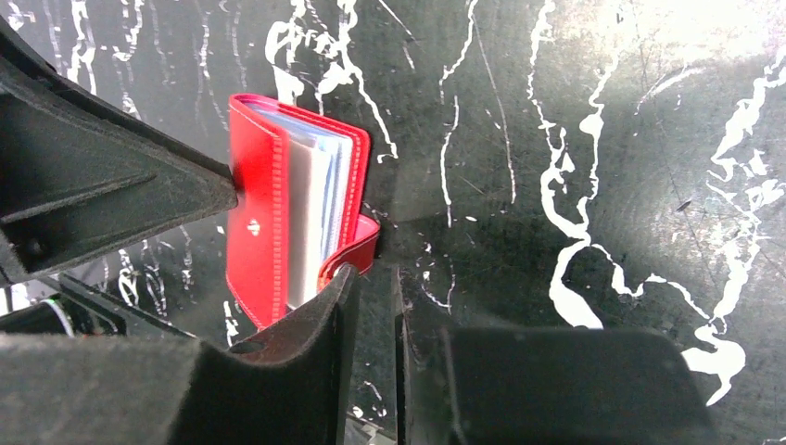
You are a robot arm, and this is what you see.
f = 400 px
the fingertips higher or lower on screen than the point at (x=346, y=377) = higher
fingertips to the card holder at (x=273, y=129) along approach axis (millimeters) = 52
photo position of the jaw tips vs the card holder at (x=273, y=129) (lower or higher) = lower
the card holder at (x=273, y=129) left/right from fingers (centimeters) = 4.0 left
